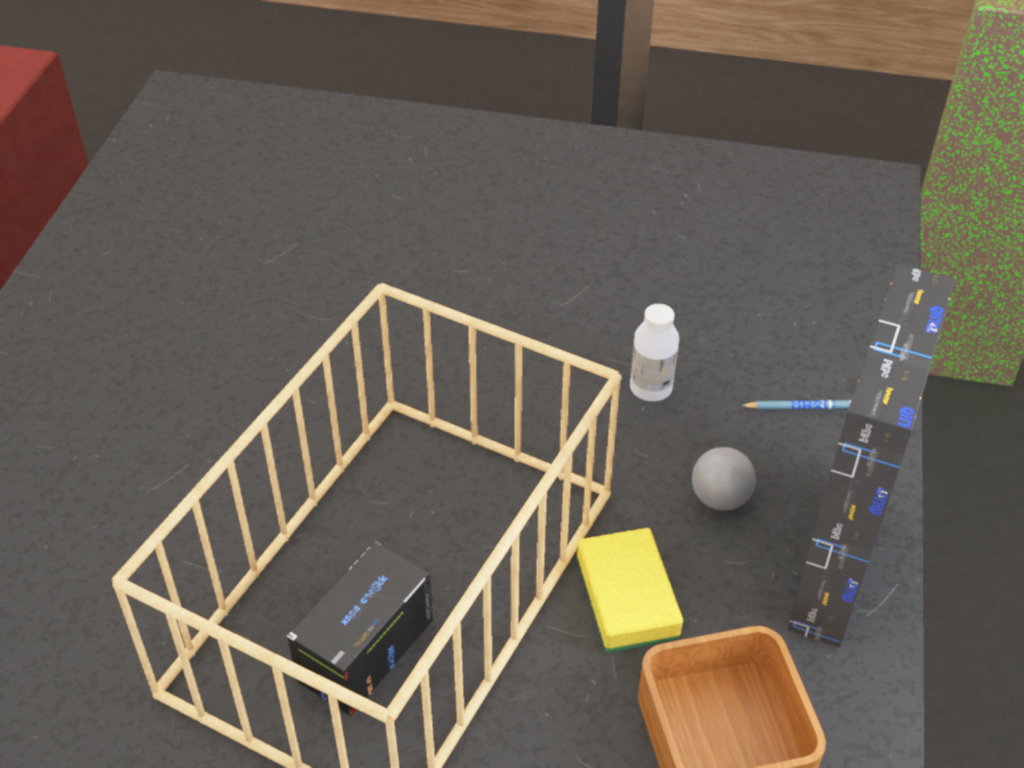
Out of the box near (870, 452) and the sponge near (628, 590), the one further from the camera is the sponge.
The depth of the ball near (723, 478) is 1.32 m.
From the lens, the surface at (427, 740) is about 1.11 m away.
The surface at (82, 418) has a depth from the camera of 1.44 m.
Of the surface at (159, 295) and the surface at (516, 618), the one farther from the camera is the surface at (159, 295).
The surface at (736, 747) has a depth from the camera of 1.17 m.
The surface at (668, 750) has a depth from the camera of 1.12 m.
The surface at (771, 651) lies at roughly 1.21 m from the camera.
